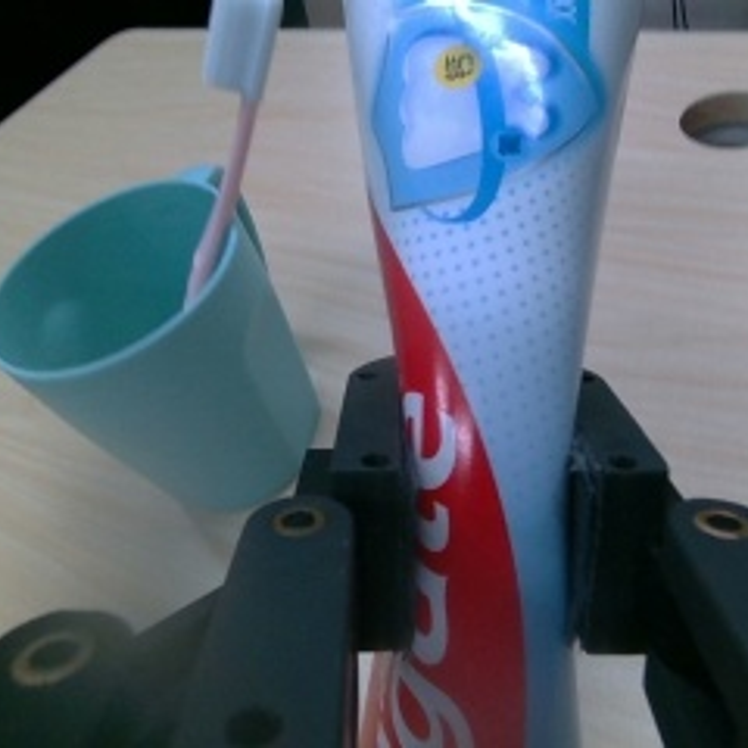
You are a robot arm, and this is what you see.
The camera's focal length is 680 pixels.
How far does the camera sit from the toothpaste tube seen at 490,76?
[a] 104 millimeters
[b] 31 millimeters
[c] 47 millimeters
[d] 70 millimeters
[d] 70 millimeters

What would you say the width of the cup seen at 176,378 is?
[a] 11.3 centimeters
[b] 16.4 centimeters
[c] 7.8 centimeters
[c] 7.8 centimeters

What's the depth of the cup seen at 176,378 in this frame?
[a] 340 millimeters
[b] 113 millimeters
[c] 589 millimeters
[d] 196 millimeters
[d] 196 millimeters

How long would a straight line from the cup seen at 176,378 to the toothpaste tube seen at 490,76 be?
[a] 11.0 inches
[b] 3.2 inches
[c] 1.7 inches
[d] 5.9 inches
[d] 5.9 inches

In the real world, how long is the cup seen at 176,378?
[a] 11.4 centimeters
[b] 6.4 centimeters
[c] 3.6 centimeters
[a] 11.4 centimeters

